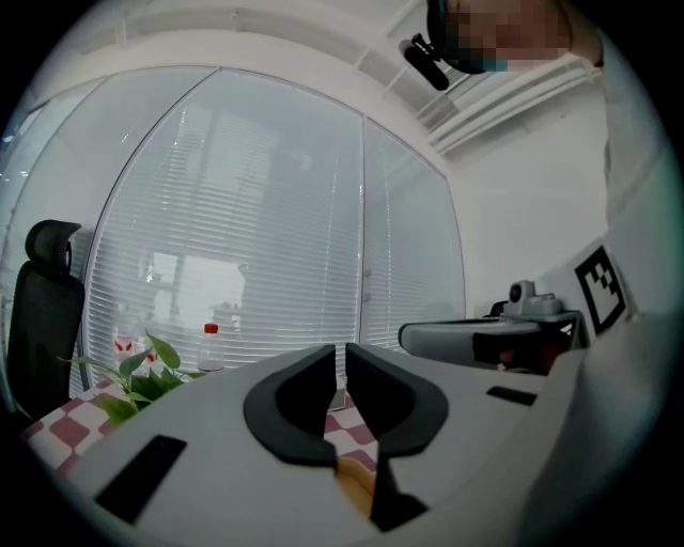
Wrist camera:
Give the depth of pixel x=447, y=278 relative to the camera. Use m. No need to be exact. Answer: About 1.06 m from the camera.
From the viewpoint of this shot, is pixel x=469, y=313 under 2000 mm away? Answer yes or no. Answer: Yes.
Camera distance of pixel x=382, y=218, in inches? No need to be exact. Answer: Roughly 32 in from the viewpoint.
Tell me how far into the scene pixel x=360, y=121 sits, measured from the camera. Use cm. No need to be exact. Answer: Somewhere near 91 cm.
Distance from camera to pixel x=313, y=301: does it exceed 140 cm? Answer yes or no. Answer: No.
